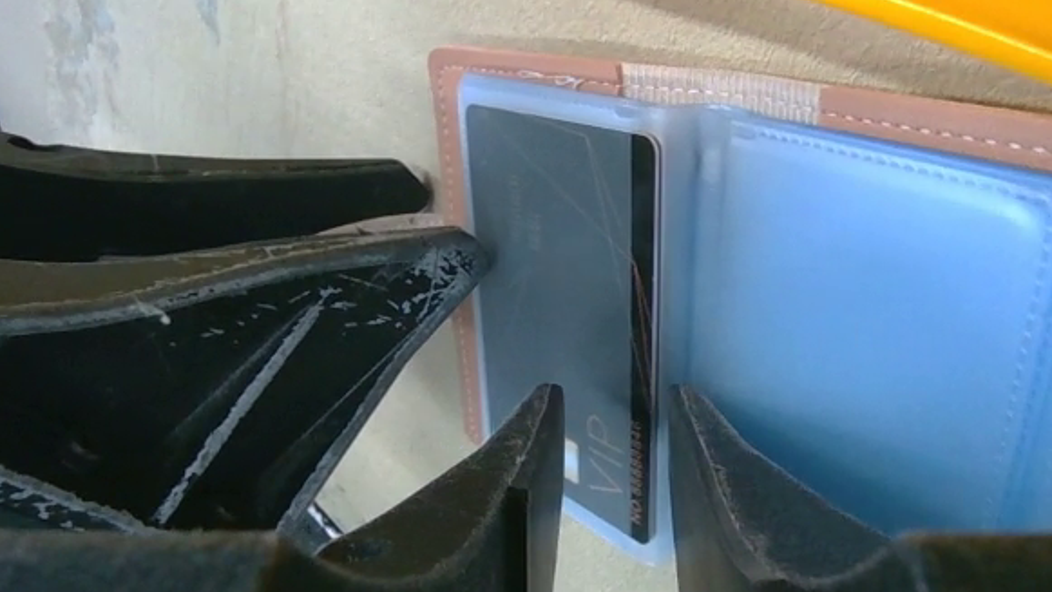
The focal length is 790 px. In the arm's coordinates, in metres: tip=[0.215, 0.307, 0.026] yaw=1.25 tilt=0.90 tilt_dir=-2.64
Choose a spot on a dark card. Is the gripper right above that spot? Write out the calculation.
Dark card: at (556, 241)
Going straight down, the gripper lands at: (636, 387)
Gap right in the picture ≈ -0.022 m
Gap up in the picture ≈ 0.025 m
Picture right, in the arm's axes = (cos(yaw), sin(yaw)) = (cos(1.25), sin(1.25)) = (0.315, 0.949)
Picture up, in the arm's axes = (-sin(yaw), cos(yaw)) = (-0.949, 0.315)
Move = gap right × picture right + gap up × picture up = -0.022 × (0.315, 0.949) + 0.025 × (-0.949, 0.315) = (-0.031, -0.013) m
Goal = tip + move = (0.215, 0.307) + (-0.031, -0.013) = (0.184, 0.294) m
Distance to move = √((-0.031)² + (-0.013)²) = 0.034 m
Lined up (within 0.02 m)? 0.034 ≥ 0.02, so no
